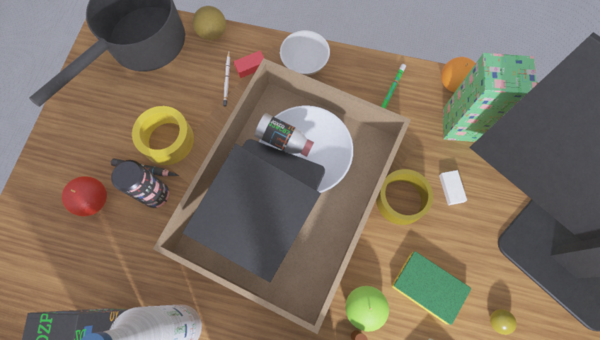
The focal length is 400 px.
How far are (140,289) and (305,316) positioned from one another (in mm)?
298

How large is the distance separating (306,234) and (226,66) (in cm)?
38.9

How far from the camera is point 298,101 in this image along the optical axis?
821 millimetres

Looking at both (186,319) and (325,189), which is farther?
(325,189)

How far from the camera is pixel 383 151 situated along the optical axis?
30.91 inches

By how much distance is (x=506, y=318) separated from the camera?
65.8cm

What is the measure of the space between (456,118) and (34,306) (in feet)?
2.708

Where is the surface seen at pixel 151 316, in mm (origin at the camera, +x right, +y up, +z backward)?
(-192, -189, -518)

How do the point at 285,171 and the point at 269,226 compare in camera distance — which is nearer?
the point at 269,226

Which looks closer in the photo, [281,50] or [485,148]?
[485,148]

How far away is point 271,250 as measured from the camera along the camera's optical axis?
631 millimetres

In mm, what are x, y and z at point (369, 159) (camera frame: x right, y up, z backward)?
(135, 20, -781)

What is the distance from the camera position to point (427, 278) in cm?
69.2

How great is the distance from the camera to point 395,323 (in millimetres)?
695

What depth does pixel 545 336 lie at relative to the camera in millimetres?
684

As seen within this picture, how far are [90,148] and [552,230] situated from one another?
2.927 ft

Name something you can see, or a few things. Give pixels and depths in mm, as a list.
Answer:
- box (487,95): 620 mm
- bowl (305,52): 854 mm
- ball (209,23): 815 mm

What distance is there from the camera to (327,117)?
2.530 feet
